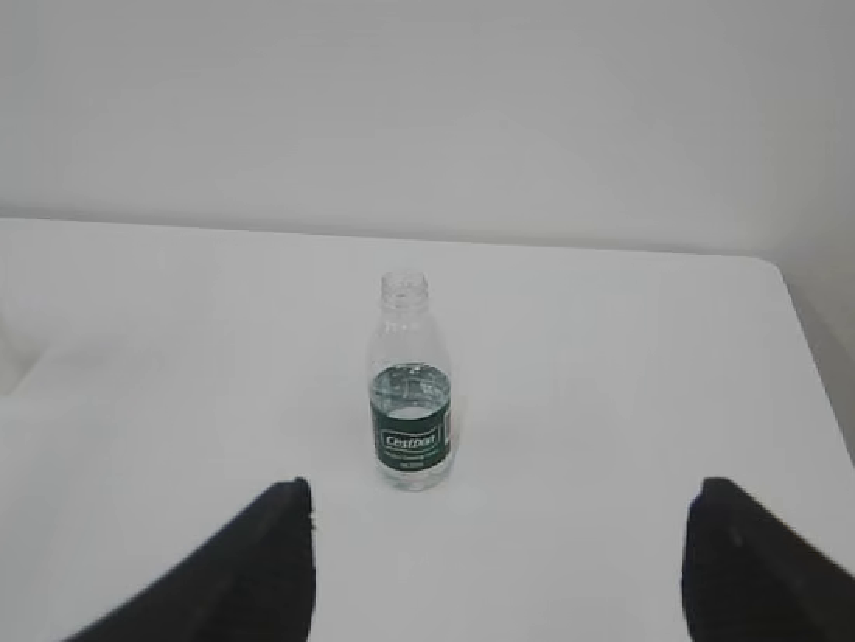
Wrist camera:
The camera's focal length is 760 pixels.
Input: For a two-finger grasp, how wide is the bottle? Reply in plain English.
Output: The bottle: about 5.5 cm.
